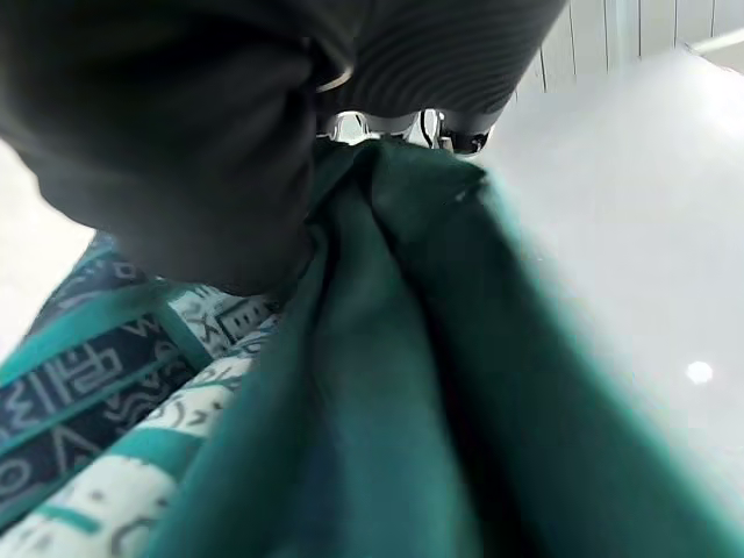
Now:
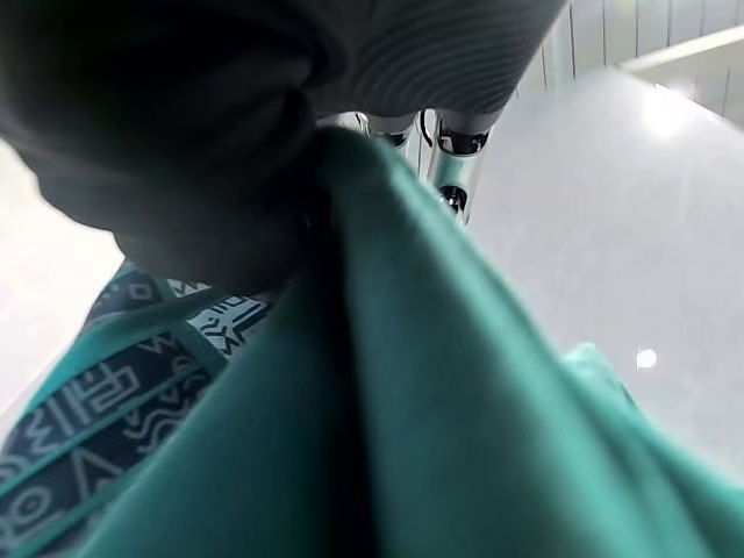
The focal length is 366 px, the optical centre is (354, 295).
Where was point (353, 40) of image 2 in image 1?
on the gripper
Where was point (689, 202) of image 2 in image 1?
out of view
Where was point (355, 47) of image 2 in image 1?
on the gripper
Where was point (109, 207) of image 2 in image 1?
on the gripper
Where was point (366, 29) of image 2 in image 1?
on the gripper
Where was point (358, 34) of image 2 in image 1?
on the gripper
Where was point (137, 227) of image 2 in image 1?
on the gripper
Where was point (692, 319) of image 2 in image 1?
out of view
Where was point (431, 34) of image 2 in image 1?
on the gripper
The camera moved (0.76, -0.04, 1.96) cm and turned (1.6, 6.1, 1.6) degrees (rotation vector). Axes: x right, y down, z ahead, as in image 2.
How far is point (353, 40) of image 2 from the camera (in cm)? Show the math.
Match in image 1: it moves with the camera, so can't triangulate
Depth ≈ 6.1 cm
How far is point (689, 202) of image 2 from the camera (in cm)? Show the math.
Match in image 1: out of view, so can't triangulate
Depth ≈ 48.8 cm
